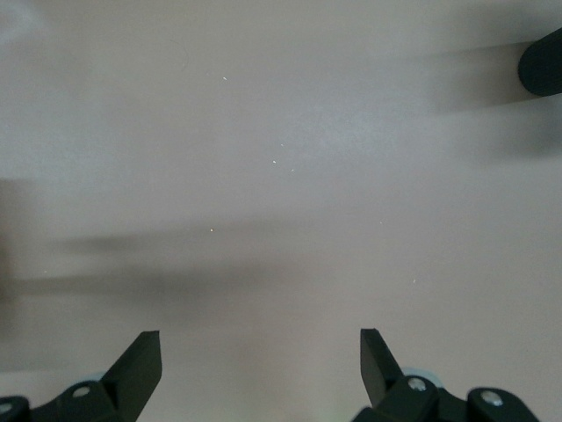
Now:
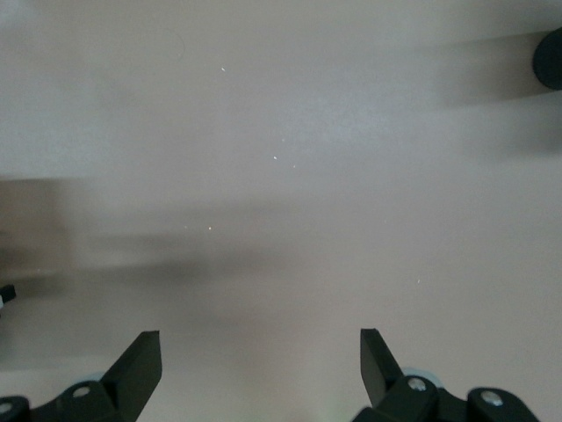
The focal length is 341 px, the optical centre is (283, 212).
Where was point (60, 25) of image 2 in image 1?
[71, 38]
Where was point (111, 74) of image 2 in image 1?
[119, 83]
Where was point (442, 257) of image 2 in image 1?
[437, 257]
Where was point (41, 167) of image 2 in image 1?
[50, 172]
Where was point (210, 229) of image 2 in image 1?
[211, 231]
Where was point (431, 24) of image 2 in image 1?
[422, 35]
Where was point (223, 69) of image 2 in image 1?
[225, 77]
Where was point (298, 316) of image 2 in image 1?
[297, 317]
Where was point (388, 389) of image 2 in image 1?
on the gripper
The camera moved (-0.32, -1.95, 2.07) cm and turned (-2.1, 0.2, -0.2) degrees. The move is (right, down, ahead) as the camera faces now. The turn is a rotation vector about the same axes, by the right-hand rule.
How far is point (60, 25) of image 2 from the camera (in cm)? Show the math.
Match in image 1: (71, 38)
Lens distortion: small
With the camera's turn undone = (71, 38) rotated by (2.1, -0.2, 0.2) degrees = (66, 21)
Disparity in x = 66 - 60 = 6 px, too small to triangulate
Depth by eye ≈ 57.2 cm
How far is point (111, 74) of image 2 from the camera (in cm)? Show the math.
Match in image 1: (119, 83)
Lens distortion: small
With the camera's turn undone = (119, 83) rotated by (2.1, -0.2, 0.2) degrees = (116, 68)
Disparity in y = 68 - 74 = -6 px, too small to triangulate
Depth by eye ≈ 58.1 cm
